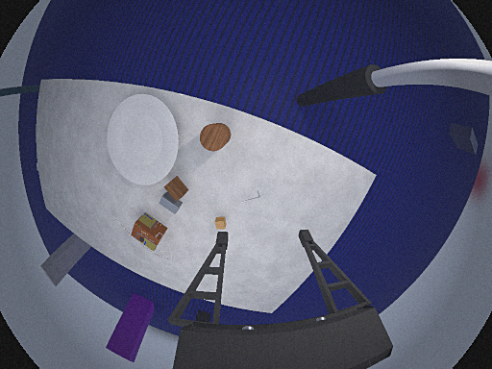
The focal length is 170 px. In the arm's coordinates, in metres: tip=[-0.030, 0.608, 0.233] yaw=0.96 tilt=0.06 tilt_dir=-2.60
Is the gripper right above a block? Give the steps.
Block: at (176, 188)
Spot straight below the gripper: (256, 157)
Offset right in the image ≈ -0.210 m
Offset up in the image ≈ -0.075 m
Image right, in the arm's axes = (cos(yaw), sin(yaw)) = (cos(0.96), sin(0.96)) = (0.574, 0.819)
Image up, in the arm's axes = (-sin(yaw), cos(yaw)) = (-0.819, 0.574)
Move = offset right · image right + offset up · image up = -0.210 · (0.574, 0.819) + (-0.075) · (-0.819, 0.574) = (-0.059, -0.215) m
New position = tip + move = (-0.030, 0.608) + (-0.059, -0.215) = (-0.089, 0.393) m
Length of the move = √((-0.059)² + (-0.215)²) = 0.223 m
Lined up (within 0.02 m)? 0.223 ≥ 0.02, so no
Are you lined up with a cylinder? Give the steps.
Cylinder: at (214, 136)
Spot straight below the gripper: (256, 157)
Offset right in the image ≈ -0.091 m
Offset up in the image ≈ 0.060 m
Image right, in the arm's axes = (cos(yaw), sin(yaw)) = (cos(0.96), sin(0.96)) = (0.574, 0.819)
Image up, in the arm's axes = (-sin(yaw), cos(yaw)) = (-0.819, 0.574)
Move = offset right · image right + offset up · image up = -0.091 · (0.574, 0.819) + 0.060 · (-0.819, 0.574) = (-0.101, -0.040) m
New position = tip + move = (-0.030, 0.608) + (-0.101, -0.040) = (-0.131, 0.568) m
Length of the move = √((-0.101)² + (-0.040)²) = 0.109 m
Lined up (within 0.02 m)? 0.109 ≥ 0.02, so no
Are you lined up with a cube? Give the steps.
Cube: at (220, 223)
Spot straight below the gripper: (256, 157)
Offset right in the image ≈ -0.099 m
Offset up in the image ≈ -0.188 m
Image right, in the arm's axes = (cos(yaw), sin(yaw)) = (cos(0.96), sin(0.96)) = (0.574, 0.819)
Image up, in the arm's axes = (-sin(yaw), cos(yaw)) = (-0.819, 0.574)
Move = offset right · image right + offset up · image up = -0.099 · (0.574, 0.819) + (-0.188) · (-0.819, 0.574) = (0.097, -0.189) m
New position = tip + move = (-0.030, 0.608) + (0.097, -0.189) = (0.067, 0.419) m
Length of the move = √(0.097² + (-0.189)²) = 0.212 m
Lined up (within 0.02 m)? 0.212 ≥ 0.02, so no
